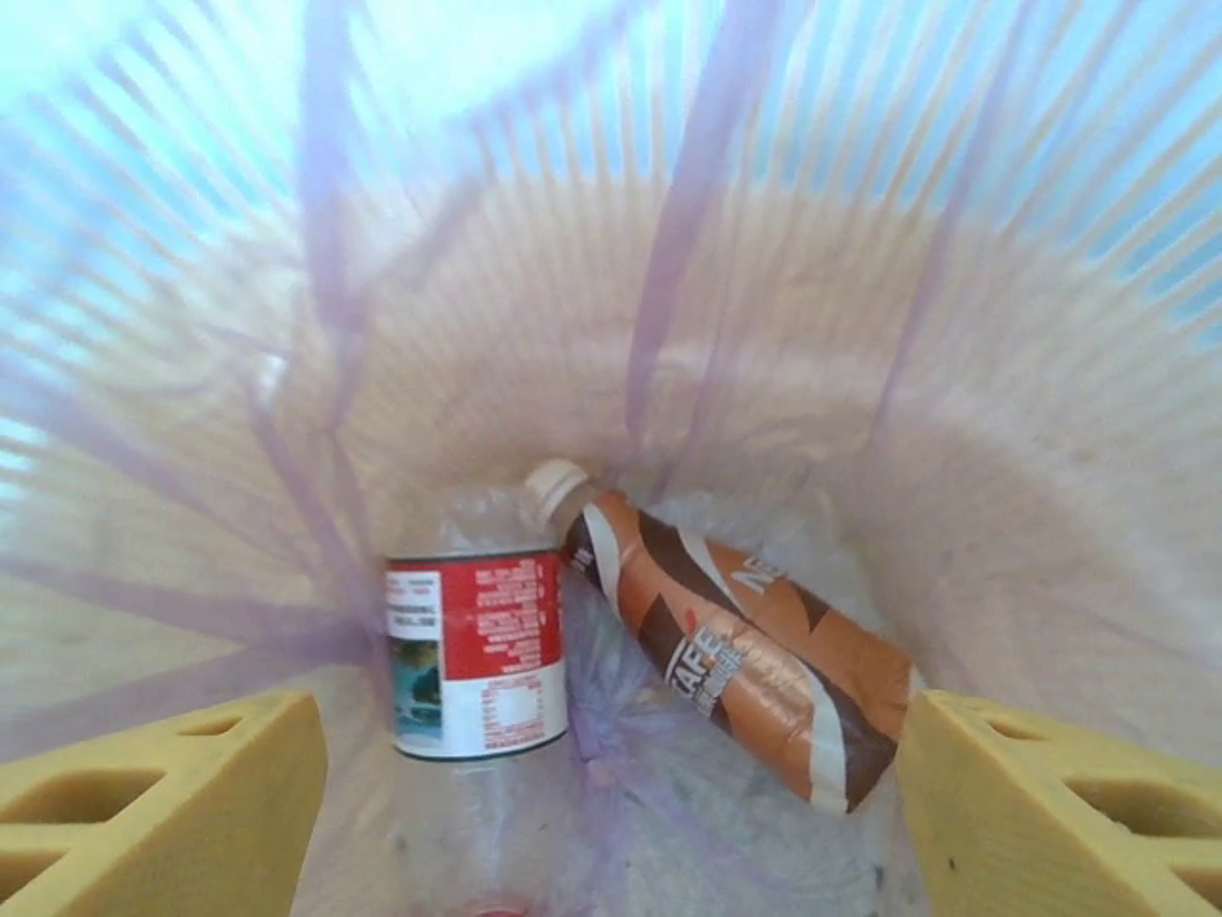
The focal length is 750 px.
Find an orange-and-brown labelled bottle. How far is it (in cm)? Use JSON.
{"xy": [804, 686], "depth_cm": 24.7}
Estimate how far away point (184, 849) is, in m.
0.07
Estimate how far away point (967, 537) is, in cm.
22.5
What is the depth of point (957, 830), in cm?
8.1
